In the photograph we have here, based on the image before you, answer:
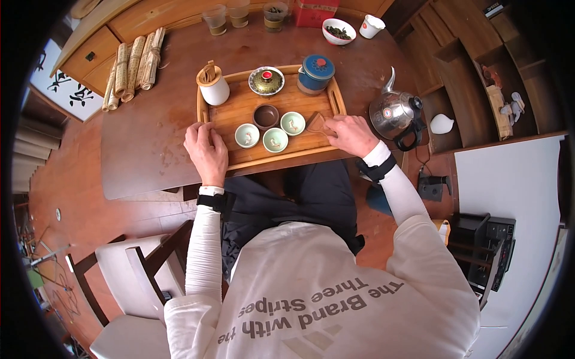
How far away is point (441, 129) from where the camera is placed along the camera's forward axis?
123.3 cm

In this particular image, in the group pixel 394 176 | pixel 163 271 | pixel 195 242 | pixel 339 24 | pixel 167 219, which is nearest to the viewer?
pixel 195 242

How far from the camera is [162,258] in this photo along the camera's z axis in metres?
0.596

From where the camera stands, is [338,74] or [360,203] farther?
[360,203]

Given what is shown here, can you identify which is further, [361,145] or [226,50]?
[226,50]

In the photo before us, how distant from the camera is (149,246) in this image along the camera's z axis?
1.894ft

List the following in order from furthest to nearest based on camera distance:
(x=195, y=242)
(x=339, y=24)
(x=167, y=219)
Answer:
1. (x=167, y=219)
2. (x=339, y=24)
3. (x=195, y=242)

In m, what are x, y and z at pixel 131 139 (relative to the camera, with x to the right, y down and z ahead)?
(-0.504, -0.133, 0.403)

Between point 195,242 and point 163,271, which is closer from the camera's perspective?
point 195,242

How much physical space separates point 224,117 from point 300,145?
0.203 m

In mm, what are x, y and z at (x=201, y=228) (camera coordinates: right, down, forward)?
(-169, 90, 310)

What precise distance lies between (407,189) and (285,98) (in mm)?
370

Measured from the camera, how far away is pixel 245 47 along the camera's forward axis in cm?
44.8

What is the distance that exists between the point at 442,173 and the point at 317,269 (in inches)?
67.77

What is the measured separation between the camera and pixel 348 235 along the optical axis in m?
0.521

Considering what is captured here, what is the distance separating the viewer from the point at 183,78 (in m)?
0.421

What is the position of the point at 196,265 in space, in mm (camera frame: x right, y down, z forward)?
(-176, 155, 282)

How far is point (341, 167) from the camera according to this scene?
0.587 metres

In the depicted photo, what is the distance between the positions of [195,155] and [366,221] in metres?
1.148

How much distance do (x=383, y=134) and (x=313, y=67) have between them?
0.943 feet

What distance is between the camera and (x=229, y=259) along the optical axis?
510 millimetres

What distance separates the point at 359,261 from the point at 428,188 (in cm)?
87.5

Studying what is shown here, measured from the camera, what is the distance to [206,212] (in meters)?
0.324
